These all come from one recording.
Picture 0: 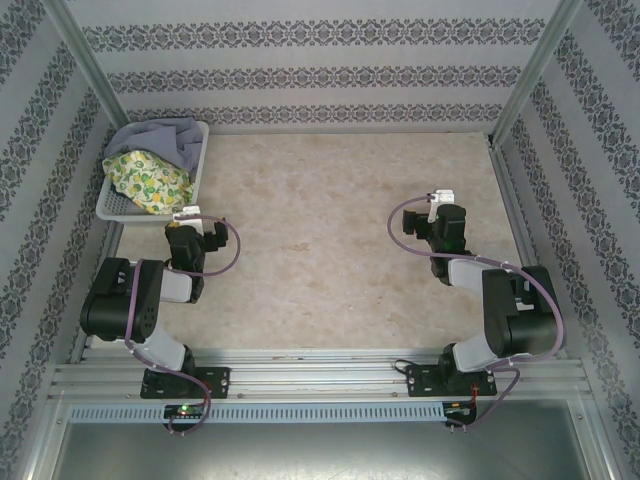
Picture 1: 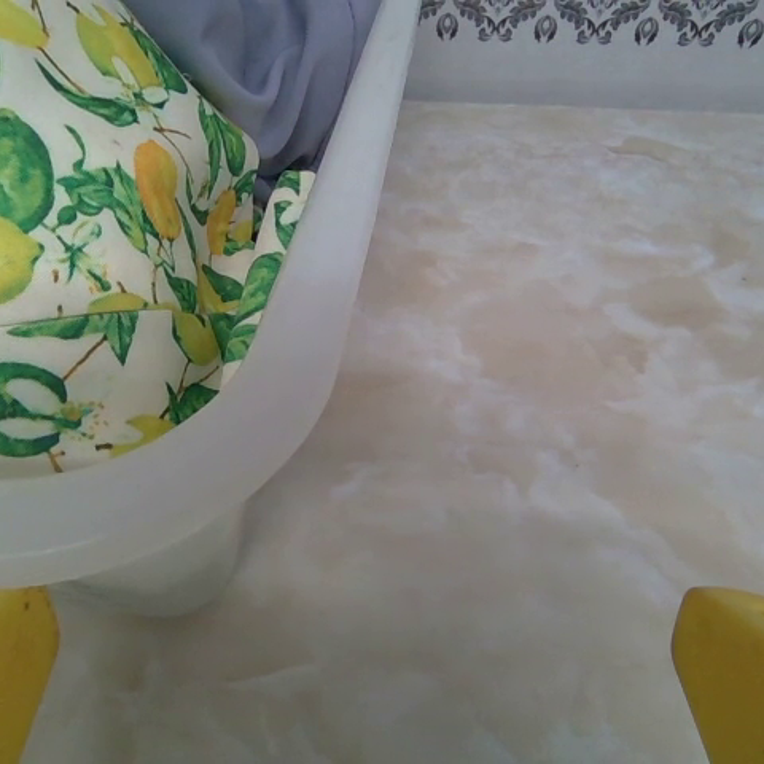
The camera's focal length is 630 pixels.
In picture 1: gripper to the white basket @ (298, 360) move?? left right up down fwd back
The TCP reaches the white basket @ (298, 360) after a tool-frame translation of 0.4 inches to the left, 1.2 inches up and 1.0 inches forward.
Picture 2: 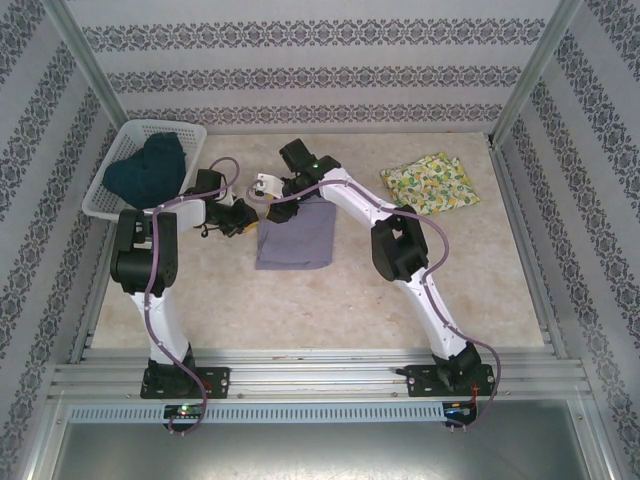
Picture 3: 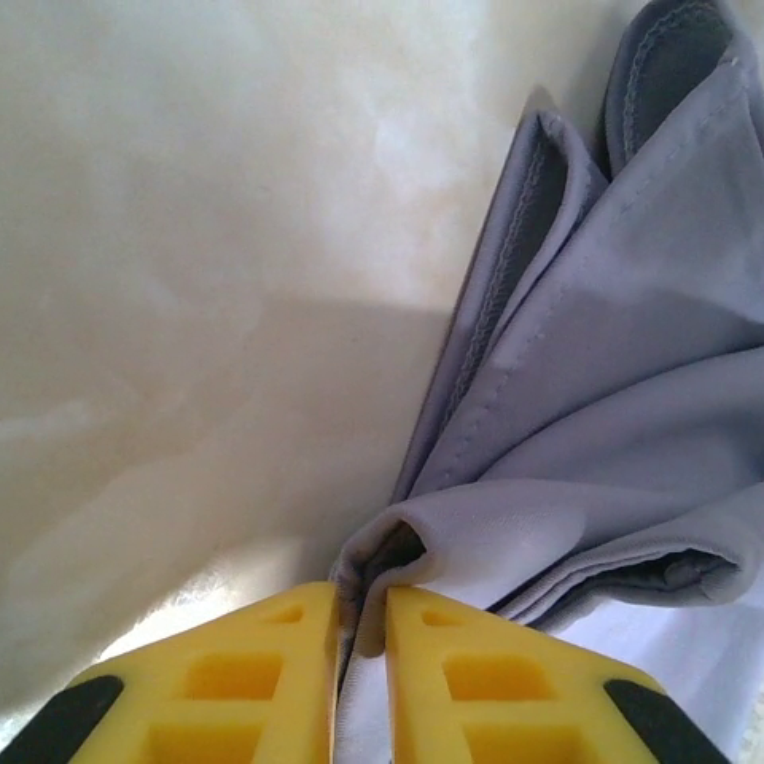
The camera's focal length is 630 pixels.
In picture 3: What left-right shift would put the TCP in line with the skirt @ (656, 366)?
With respect to the gripper tips, the lateral displacement of the skirt @ (656, 366) is 2.8 inches to the right.
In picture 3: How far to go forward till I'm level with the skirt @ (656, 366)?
The gripper's remaining advance to be level with the skirt @ (656, 366) is 2.8 inches.
